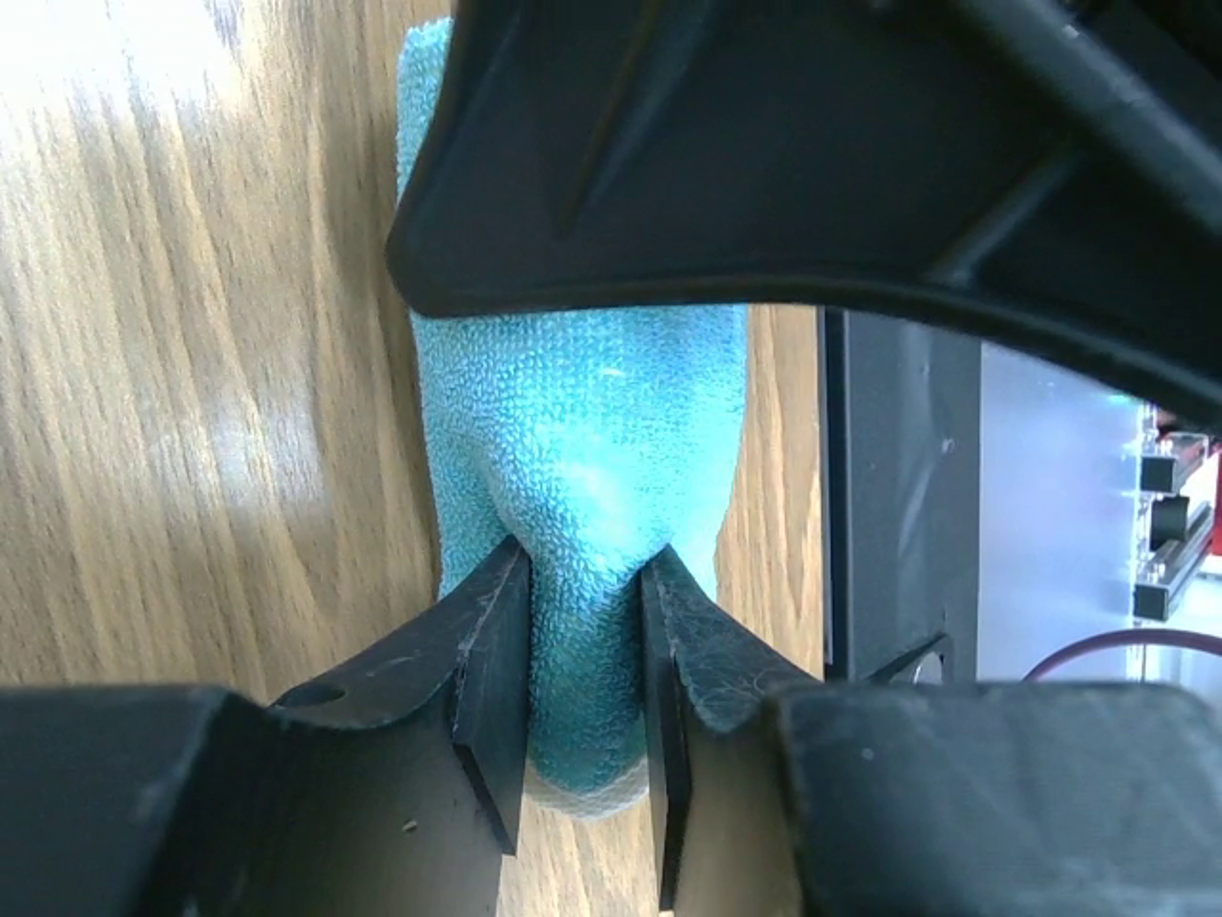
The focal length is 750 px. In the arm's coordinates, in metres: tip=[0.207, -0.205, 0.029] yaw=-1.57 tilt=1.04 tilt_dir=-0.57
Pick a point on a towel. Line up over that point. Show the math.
Towel: pixel (583, 430)
Going straight down, the gripper lands at: (514, 535)
Error right in the image ≈ -0.024 m (as if seen from straight overhead; perspective puts the point's pixel right of the landing spot)
Error up in the image ≈ 0.025 m
Image right, in the arm's axes = (cos(yaw), sin(yaw)) = (cos(-1.57), sin(-1.57)) = (0.001, -1.000)
Image up, in the arm's axes = (-sin(yaw), cos(yaw)) = (1.000, 0.001)
Move = error right × image right + error up × image up = -0.024 × (0.001, -1.000) + 0.025 × (1.000, 0.001) = (0.025, 0.024) m
Target = tip + move = (0.207, -0.205) + (0.025, 0.024) = (0.232, -0.181) m
Length of the move = √(0.025² + 0.024²) = 0.035 m
Lined up already (within 0.02 m)? 0.035 ≥ 0.02, so no
